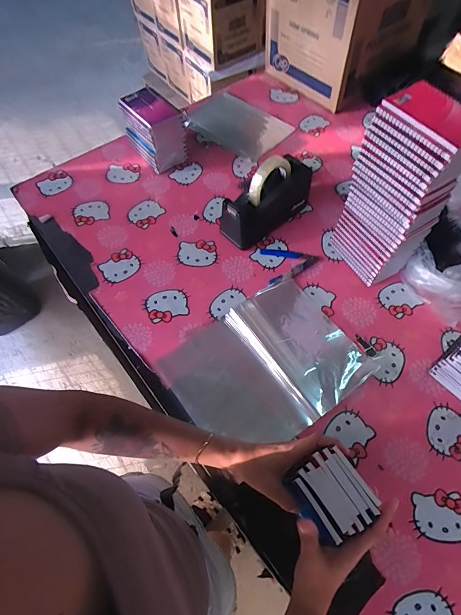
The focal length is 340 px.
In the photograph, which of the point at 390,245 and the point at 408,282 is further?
the point at 408,282

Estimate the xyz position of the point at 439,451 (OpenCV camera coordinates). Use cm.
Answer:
(34.5, 23.8, 51.0)

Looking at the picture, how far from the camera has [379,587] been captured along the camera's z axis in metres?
0.416

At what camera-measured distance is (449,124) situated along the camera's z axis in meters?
0.484

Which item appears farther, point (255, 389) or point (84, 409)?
point (255, 389)

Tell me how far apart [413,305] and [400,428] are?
10.04 inches

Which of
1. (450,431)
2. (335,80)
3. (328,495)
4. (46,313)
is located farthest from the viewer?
(46,313)

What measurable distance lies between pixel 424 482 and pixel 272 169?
62.5 centimetres

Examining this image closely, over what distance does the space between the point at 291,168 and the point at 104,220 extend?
1.451ft

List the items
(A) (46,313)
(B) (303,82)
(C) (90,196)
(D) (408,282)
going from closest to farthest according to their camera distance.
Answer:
1. (D) (408,282)
2. (C) (90,196)
3. (B) (303,82)
4. (A) (46,313)

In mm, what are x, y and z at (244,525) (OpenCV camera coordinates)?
(21, 333, 470)

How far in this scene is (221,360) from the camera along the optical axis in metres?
0.602

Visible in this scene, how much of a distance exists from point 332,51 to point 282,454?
102.7cm

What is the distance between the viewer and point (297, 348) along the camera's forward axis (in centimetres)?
62.1

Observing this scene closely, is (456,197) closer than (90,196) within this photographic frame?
Yes

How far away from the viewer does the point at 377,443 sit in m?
0.523

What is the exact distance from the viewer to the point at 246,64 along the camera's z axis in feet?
7.951

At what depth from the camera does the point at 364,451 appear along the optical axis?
51.6 cm

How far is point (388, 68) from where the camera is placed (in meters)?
1.035

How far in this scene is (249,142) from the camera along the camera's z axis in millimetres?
1130

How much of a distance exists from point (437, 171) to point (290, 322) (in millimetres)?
318

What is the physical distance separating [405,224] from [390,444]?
0.360 m

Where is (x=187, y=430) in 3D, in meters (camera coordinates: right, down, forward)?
(-0.058, 0.171, 0.442)
